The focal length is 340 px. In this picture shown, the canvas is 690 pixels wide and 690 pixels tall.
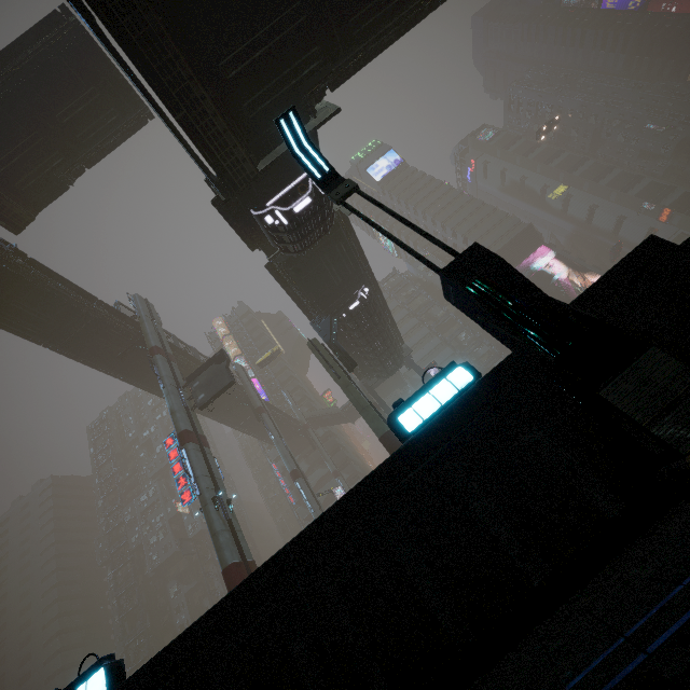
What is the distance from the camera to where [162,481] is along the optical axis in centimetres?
7162

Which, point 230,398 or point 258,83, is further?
point 230,398

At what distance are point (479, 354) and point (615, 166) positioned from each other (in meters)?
53.7

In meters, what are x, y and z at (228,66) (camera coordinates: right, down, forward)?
(-3.61, -8.61, 10.66)

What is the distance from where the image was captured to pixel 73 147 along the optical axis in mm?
20953

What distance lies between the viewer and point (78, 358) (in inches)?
1172

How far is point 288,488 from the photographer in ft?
196

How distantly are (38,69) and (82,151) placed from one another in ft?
13.2

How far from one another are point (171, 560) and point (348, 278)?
2651 inches

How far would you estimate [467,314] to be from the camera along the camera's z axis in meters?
4.27

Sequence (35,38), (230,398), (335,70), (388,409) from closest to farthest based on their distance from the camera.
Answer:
(335,70) < (35,38) < (388,409) < (230,398)

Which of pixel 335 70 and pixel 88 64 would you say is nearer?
pixel 335 70

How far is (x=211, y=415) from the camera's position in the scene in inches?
1700

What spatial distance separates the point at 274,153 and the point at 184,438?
17993 millimetres

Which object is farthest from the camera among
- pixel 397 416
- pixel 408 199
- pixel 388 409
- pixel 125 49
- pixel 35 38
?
pixel 408 199

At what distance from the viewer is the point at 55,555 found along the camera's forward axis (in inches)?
2958

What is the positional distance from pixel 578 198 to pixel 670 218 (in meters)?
16.9

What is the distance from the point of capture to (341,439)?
2618 inches

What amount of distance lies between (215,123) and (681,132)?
100282mm

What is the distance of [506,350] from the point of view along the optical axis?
2323 inches

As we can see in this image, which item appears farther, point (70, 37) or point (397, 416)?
point (70, 37)

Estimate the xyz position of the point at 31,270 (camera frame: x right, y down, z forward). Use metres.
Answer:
(-21.79, -5.21, 24.00)

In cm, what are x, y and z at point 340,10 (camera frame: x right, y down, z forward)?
(-16, -1098, 1132)
